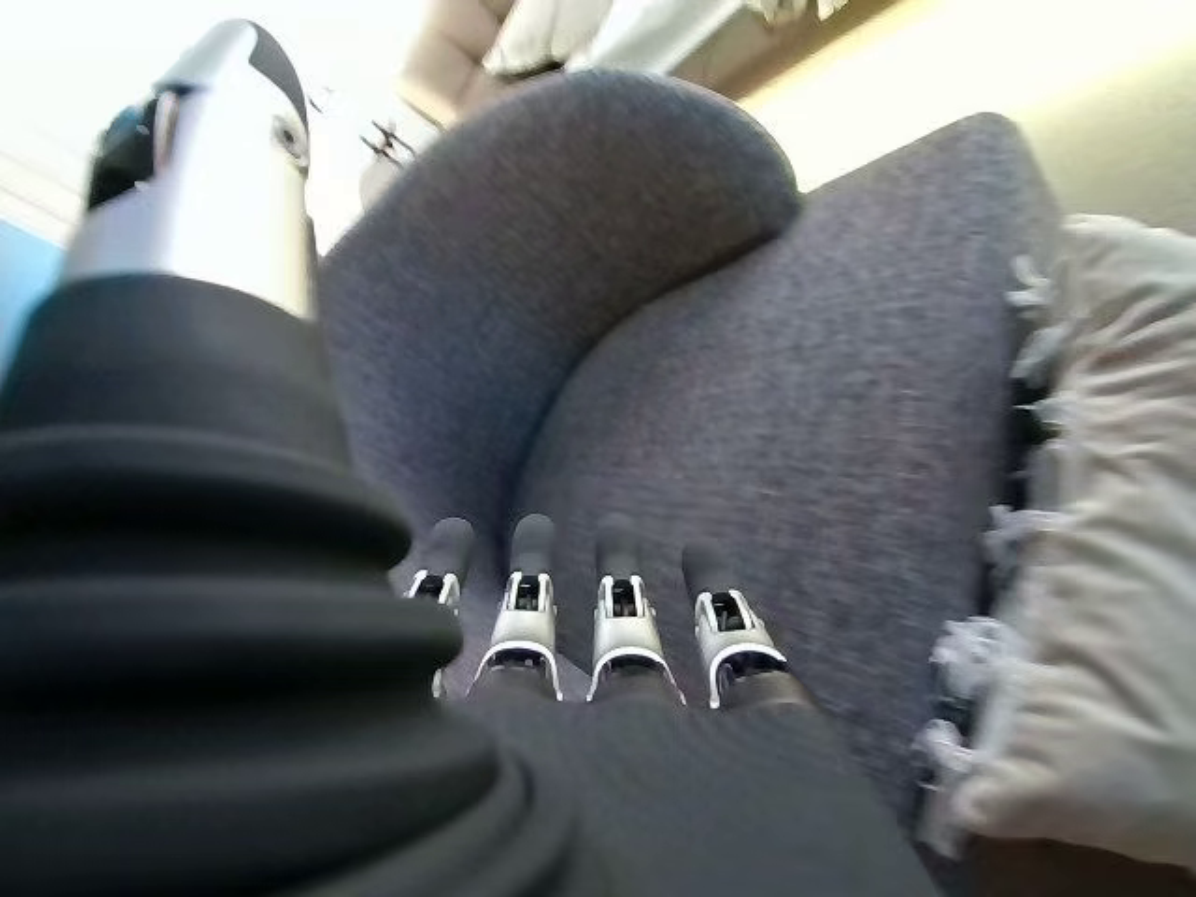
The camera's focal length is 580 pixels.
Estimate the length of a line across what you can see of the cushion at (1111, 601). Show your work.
True span: about 35.9 cm
Edge pixels: (1073, 843), (1170, 232)
Span in pixels = sqrt((1170 - 1073)^2 + (843 - 232)^2) = 619 px
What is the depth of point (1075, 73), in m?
0.852
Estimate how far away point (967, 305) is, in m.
0.412
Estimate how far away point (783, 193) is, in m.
0.593
